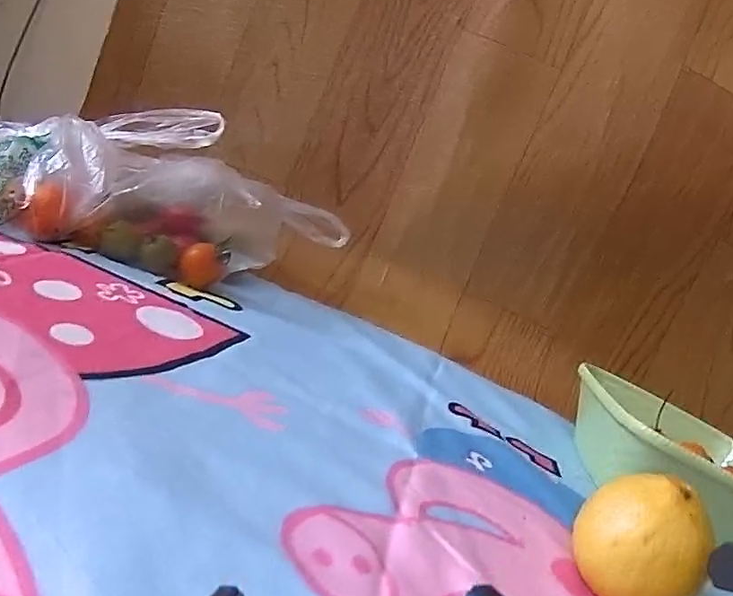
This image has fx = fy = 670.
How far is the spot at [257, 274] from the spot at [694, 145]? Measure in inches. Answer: around 15.0 inches
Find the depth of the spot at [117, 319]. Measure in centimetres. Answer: around 34.4 centimetres
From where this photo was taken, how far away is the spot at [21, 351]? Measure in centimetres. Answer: around 26.9 centimetres
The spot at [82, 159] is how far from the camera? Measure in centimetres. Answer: around 42.4 centimetres
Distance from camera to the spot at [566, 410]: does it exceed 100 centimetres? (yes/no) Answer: no
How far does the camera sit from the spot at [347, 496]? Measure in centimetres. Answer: around 26.2 centimetres
